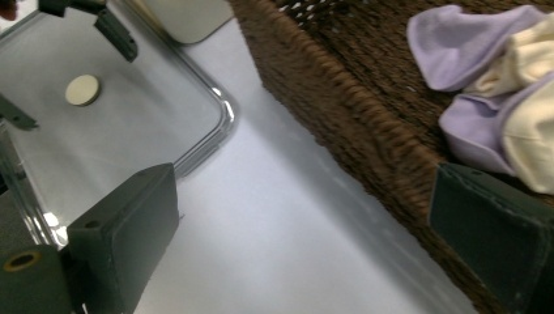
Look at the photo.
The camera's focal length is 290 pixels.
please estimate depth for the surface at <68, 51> 314 millimetres.
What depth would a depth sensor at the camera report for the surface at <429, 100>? 233 millimetres.
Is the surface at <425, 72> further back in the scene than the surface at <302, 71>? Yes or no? Yes.
